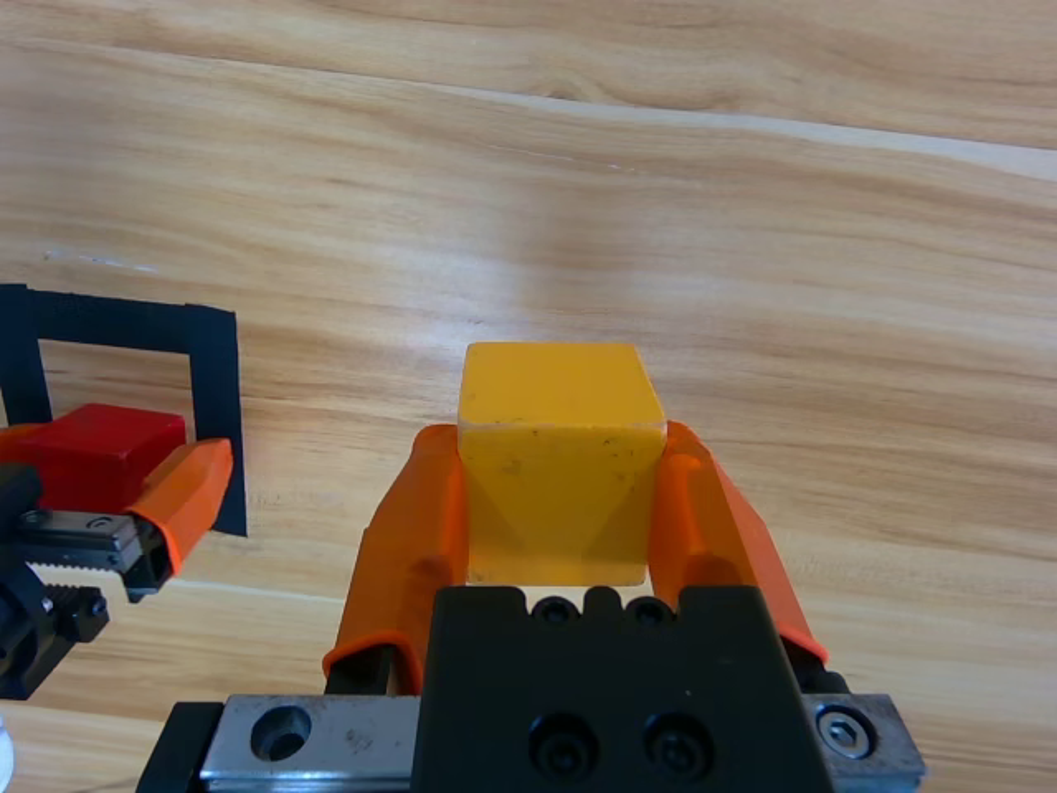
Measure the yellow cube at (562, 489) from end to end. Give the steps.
Actual size: about 5.3 cm
Opposite edges: (562, 344), (562, 584)
Size in pixels = 584 - 344 = 240 px
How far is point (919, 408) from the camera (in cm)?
25.1
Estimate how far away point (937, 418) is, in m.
0.252
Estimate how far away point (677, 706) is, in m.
0.068
